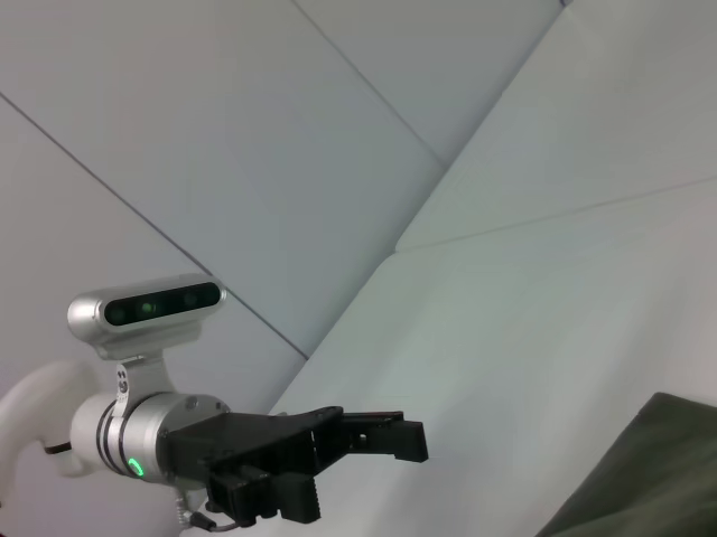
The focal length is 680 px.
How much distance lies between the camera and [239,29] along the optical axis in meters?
0.963

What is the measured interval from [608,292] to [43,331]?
0.666 metres

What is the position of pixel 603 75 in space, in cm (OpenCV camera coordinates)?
(30.4, -25.1, 87.3)

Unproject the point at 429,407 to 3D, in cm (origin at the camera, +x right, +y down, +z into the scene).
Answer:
(6.0, 12.5, 62.5)

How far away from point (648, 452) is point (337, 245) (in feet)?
2.205

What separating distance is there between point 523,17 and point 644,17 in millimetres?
318

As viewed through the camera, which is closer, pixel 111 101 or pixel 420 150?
pixel 111 101

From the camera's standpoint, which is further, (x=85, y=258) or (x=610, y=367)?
(x=85, y=258)

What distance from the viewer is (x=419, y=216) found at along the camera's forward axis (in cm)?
104.7

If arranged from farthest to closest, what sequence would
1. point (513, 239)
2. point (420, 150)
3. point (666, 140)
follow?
point (420, 150) > point (513, 239) > point (666, 140)

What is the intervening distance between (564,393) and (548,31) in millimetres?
864

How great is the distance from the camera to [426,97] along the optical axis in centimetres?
109.5

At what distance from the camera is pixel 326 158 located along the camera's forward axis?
1.017 metres

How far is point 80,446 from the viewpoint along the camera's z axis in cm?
45.1

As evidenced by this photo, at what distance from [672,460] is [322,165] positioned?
28.55 inches

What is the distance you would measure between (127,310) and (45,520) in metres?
0.575

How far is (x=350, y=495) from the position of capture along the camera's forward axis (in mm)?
624

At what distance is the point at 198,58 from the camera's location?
93.7cm

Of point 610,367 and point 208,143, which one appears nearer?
point 610,367

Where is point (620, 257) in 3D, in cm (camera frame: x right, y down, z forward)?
(21.2, -1.2, 56.6)

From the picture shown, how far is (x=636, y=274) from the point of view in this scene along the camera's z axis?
53.4 centimetres

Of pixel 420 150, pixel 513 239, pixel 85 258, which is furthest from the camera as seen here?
pixel 420 150

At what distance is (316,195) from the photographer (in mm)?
1008
